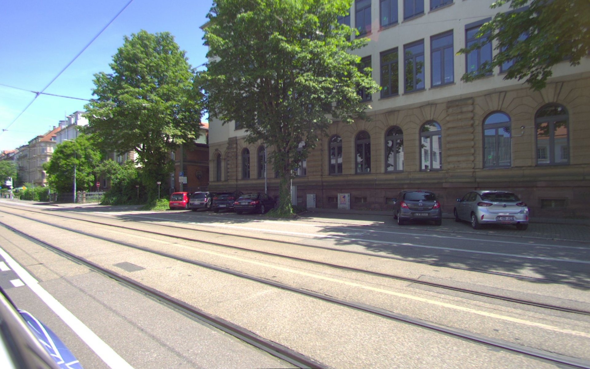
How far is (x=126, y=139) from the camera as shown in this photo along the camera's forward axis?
24.2m

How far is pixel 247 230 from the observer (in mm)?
12915

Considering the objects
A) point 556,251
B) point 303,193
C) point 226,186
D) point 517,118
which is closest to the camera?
point 556,251

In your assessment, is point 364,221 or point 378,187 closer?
point 364,221

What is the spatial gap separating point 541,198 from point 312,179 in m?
13.7

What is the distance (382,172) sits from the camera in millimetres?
20064

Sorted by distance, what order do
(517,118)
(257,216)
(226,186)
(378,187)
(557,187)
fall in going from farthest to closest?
(226,186) → (257,216) → (378,187) → (517,118) → (557,187)

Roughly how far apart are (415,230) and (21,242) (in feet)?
46.7

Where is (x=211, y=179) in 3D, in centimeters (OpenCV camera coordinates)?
(-865, -41, 3363)

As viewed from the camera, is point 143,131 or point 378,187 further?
point 143,131

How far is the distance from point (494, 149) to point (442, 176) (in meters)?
4.67

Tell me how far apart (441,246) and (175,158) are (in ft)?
117

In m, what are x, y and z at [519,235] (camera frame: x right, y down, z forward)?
(7.98, 1.76, 10.68)

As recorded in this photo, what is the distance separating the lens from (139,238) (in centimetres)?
1072

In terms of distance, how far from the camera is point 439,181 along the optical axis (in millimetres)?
17629

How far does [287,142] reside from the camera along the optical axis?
1847 cm

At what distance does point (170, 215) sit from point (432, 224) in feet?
63.7

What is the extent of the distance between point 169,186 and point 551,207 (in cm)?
3762

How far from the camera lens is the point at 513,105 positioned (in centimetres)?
1550

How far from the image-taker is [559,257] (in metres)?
7.17

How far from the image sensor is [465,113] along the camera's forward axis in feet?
55.0

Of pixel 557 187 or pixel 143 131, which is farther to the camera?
pixel 143 131

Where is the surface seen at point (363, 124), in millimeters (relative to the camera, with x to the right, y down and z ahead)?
(4962, -3919, 20849)
